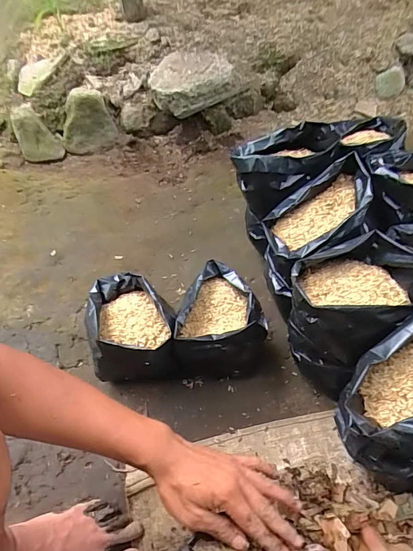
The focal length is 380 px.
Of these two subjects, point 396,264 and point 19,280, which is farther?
point 19,280

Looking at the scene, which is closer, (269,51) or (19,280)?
(19,280)

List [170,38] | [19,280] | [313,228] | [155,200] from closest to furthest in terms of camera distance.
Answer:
[313,228] < [19,280] < [155,200] < [170,38]

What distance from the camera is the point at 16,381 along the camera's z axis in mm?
361

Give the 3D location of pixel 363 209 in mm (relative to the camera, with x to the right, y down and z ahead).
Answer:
(220, -85, 548)

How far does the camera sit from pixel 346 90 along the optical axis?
3.358ft

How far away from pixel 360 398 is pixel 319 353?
0.348 feet

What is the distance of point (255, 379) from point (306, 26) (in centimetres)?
88.3

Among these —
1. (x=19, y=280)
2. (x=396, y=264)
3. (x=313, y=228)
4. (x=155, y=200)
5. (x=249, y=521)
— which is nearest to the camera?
(x=249, y=521)

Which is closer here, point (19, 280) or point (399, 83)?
point (19, 280)

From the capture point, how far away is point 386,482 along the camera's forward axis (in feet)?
1.481

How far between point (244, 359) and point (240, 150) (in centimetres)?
36.2

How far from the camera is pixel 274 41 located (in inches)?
40.23

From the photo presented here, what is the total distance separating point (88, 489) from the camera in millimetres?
508

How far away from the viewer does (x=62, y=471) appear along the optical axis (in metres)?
0.523

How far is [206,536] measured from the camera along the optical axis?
1.155ft

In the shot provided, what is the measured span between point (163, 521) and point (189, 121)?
850 mm

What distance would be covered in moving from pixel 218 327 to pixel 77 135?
640 millimetres

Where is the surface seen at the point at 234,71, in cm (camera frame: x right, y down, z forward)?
(6.8, -45.2, 96.9)

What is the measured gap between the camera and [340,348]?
1.634 ft

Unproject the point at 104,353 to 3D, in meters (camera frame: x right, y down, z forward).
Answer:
(-0.140, 0.112, 0.524)

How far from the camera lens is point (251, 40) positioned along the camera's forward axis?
101.6 cm

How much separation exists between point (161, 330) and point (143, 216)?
13.22 inches
